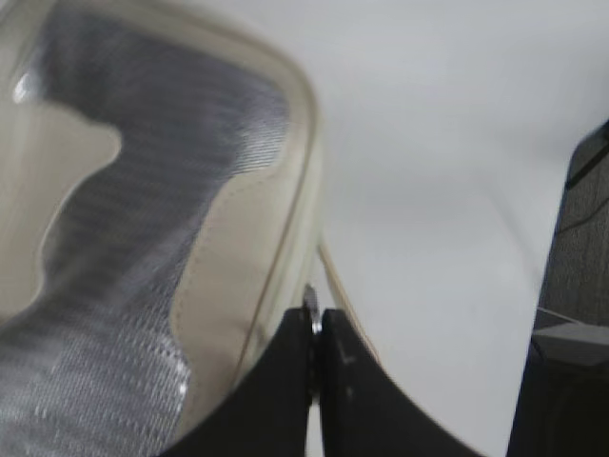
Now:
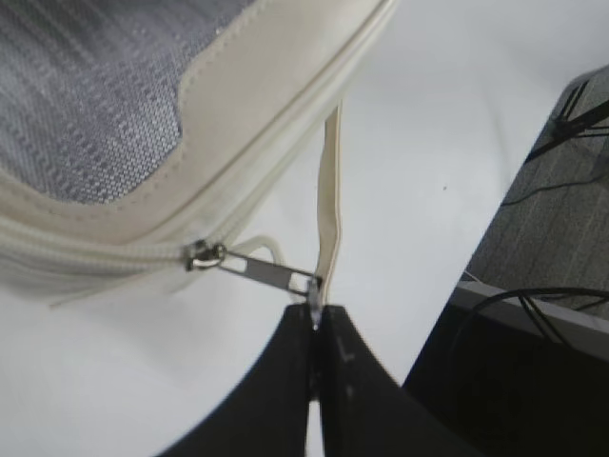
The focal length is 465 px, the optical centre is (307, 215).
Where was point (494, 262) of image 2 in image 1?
[573, 310]
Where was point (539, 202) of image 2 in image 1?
[596, 233]
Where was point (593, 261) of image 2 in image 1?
out of view
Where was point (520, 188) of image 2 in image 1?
[571, 226]
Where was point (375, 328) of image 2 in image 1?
out of view
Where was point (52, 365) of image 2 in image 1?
out of view
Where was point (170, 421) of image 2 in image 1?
out of view
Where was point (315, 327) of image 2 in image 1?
on the gripper
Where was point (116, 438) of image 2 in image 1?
out of view
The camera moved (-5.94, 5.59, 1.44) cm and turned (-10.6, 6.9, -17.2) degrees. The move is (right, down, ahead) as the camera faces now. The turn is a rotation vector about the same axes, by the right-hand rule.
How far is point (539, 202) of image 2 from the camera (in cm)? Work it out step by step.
Same point in image 1: (596, 233)
Lens distortion: small
Without the rotation = (596, 233) rotated by (10.6, -6.9, 17.2) degrees = (518, 221)
Shift in x = 518 - 539 = -21 px
Pixels from centre = 518 - 307 = 211 px
Depth = (focal length * move right - pixels from centre * move ahead) / shift = (465 * (-5.94) - 211 * 1.44) / (-21) = (-2762.1 - 303.84) / (-21) = -3065.94 / (-21) = 146.0 cm
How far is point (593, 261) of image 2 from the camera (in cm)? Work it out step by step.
Same point in image 1: out of view, so can't triangulate
Depth by eye ≈ 146.3 cm
